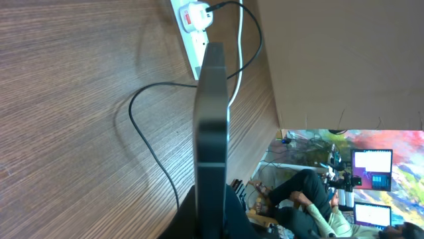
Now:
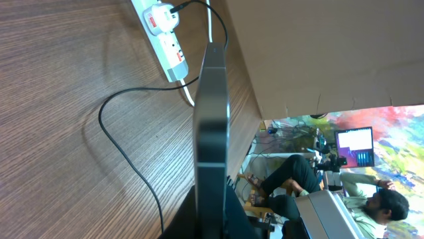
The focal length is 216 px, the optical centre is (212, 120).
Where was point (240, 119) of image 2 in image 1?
[258, 125]
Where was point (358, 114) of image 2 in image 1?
[378, 135]
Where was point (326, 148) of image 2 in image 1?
[340, 165]
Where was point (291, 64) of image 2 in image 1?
[317, 75]
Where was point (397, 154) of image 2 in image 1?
[417, 182]
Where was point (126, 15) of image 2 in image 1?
[163, 10]
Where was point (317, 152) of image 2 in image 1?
[330, 168]
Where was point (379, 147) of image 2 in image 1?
[398, 172]
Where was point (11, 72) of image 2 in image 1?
[55, 53]
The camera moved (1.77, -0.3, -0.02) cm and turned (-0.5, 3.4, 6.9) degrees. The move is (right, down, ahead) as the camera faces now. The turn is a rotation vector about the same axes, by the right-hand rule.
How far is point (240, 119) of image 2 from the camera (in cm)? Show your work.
Match in image 1: (258, 125)
Lens distortion: small
With the camera's turn undone = (258, 125) rotated by (0.5, -3.4, -6.9) degrees = (245, 118)
Shift in x = 245 − 240 = 5 px, too small to triangulate
Depth by eye ≈ 75.9 cm
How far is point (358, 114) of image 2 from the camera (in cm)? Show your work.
Match in image 1: (378, 135)
Lens distortion: small
With the camera's turn undone = (378, 135) rotated by (0.5, -3.4, -6.9) degrees = (359, 114)
Shift in x = 359 − 358 = 1 px, too small to triangulate
Depth by eye ≈ 220.4 cm
